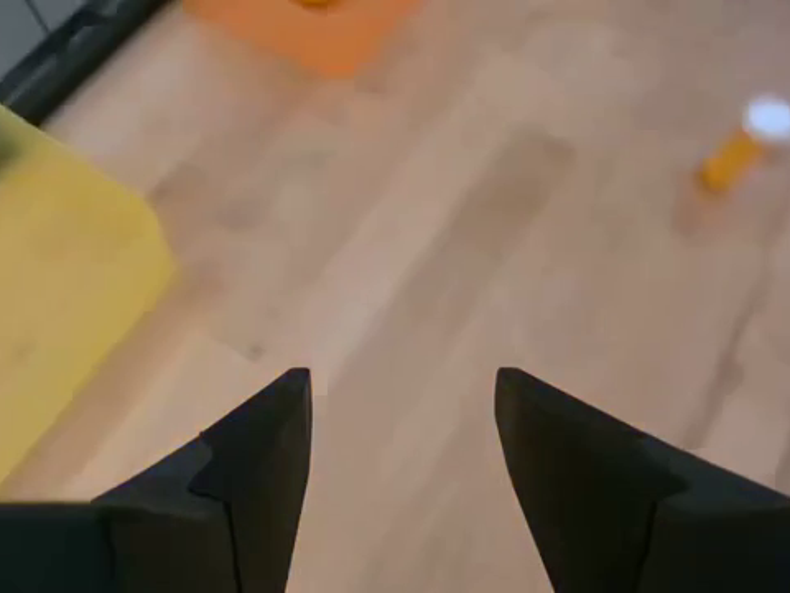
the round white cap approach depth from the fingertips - 222 millimetres.
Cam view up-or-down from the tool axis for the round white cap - Up.
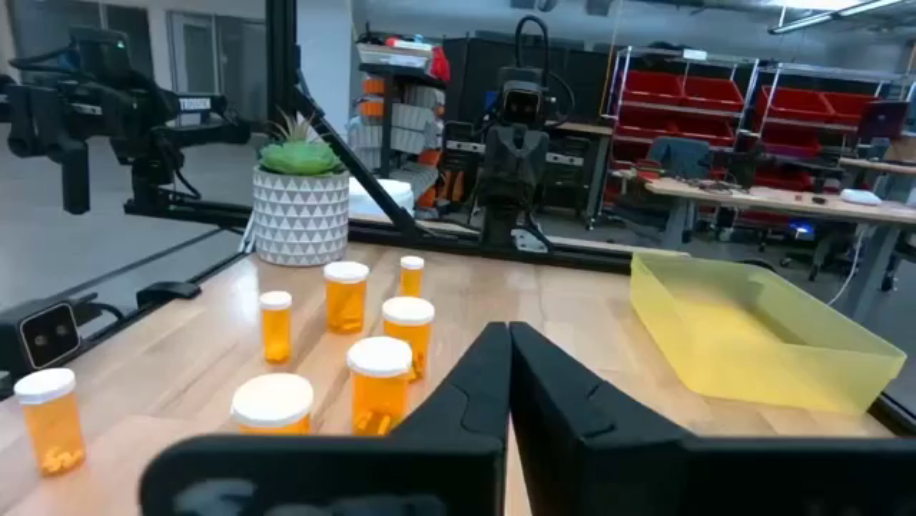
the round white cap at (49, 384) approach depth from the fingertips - 129 millimetres.
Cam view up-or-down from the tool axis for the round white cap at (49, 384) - Down.
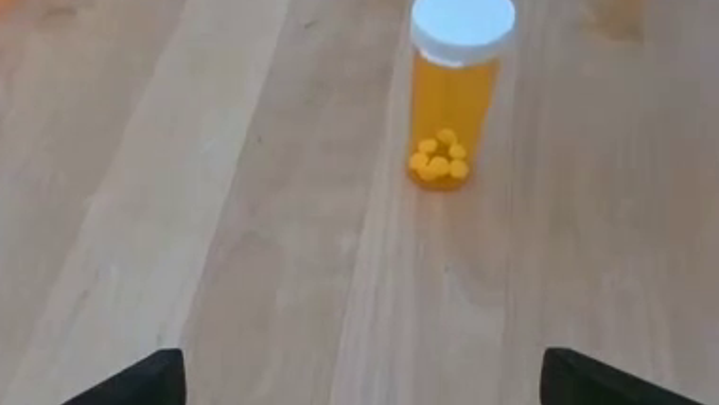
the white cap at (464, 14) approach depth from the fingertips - 73 millimetres.
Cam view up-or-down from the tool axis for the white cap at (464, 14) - Up.
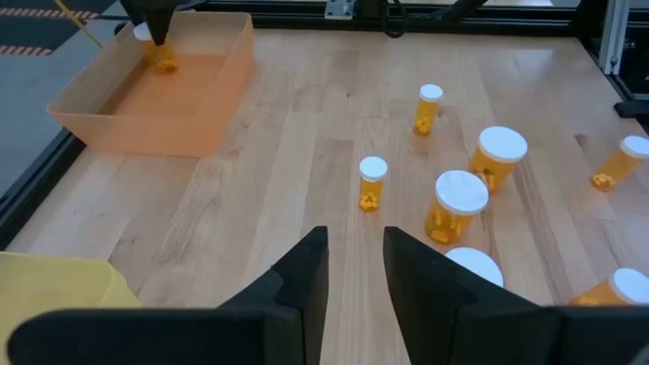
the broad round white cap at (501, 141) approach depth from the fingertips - 221 millimetres.
